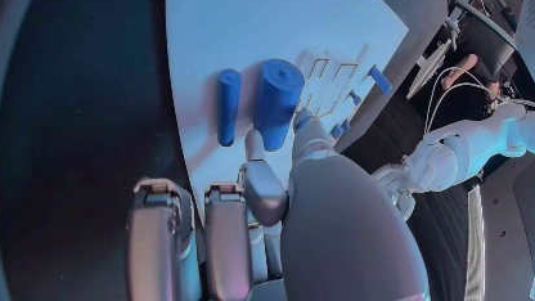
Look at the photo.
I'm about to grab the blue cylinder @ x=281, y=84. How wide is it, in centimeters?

2.8 centimeters

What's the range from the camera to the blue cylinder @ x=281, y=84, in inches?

4.4 inches

